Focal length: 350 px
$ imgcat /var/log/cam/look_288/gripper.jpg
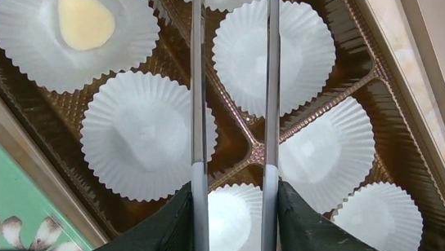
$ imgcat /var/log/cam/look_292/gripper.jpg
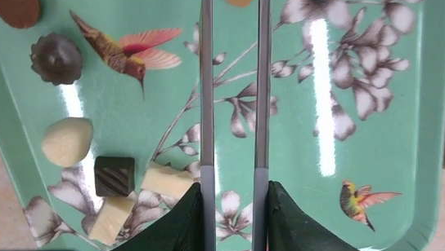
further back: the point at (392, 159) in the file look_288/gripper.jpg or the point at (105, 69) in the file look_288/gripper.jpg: The point at (392, 159) in the file look_288/gripper.jpg.
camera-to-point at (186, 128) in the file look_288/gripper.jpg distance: 23.8 cm.
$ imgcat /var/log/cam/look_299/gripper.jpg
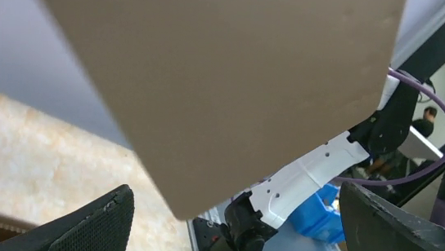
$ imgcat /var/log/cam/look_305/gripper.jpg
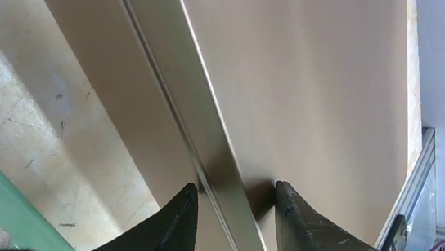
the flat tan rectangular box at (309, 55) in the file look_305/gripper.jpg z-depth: 15.2 cm.
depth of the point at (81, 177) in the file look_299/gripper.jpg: 60.0 cm.
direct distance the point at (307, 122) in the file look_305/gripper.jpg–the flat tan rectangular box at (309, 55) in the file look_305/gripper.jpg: 2.9 cm.
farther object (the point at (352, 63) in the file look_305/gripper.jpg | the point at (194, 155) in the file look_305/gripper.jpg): The point at (352, 63) in the file look_305/gripper.jpg.
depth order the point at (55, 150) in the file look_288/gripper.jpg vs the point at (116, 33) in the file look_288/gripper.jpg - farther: The point at (116, 33) in the file look_288/gripper.jpg.
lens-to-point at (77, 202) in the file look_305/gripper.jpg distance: 15.7 cm.
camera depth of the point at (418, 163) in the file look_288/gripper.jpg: 24.1 cm.
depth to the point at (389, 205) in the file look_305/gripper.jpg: 27.4 cm.
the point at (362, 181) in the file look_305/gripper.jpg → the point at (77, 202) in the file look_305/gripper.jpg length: 16.5 cm.
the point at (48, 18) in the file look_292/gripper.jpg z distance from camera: 22.6 cm.
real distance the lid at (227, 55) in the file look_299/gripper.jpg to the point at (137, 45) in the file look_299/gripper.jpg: 5.2 cm.
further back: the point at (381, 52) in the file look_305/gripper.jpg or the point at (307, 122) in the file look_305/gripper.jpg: The point at (381, 52) in the file look_305/gripper.jpg.
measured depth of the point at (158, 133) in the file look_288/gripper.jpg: 23.8 cm.
